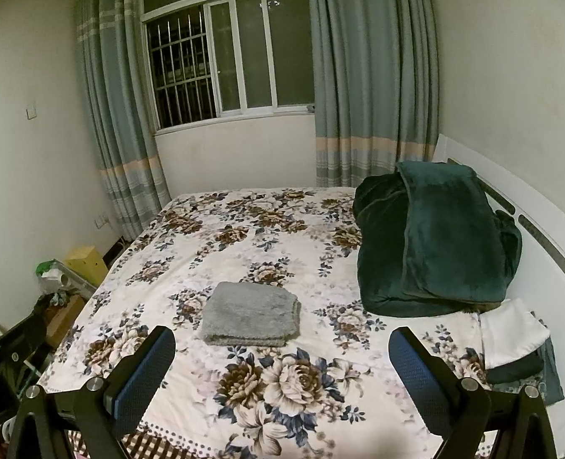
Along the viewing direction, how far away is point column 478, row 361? About 56.3 centimetres from the camera.
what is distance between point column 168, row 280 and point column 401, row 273 About 91.7 centimetres apart.
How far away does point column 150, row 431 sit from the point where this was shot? The depth is 46.8 centimetres.
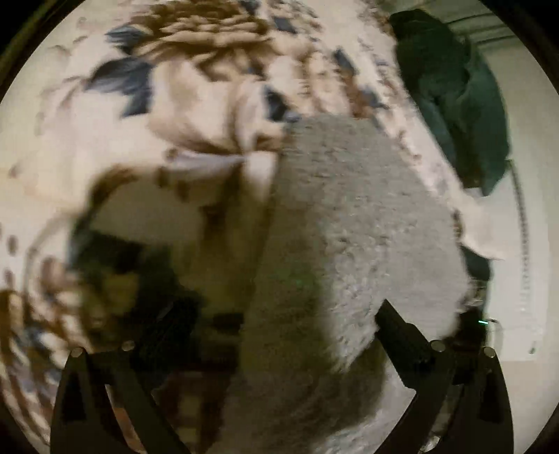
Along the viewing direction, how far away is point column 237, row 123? About 13.9 centimetres from the camera.
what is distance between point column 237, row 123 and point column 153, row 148 About 6.4 centimetres apart.
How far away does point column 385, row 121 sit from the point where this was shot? The depth is 29.9 centimetres.
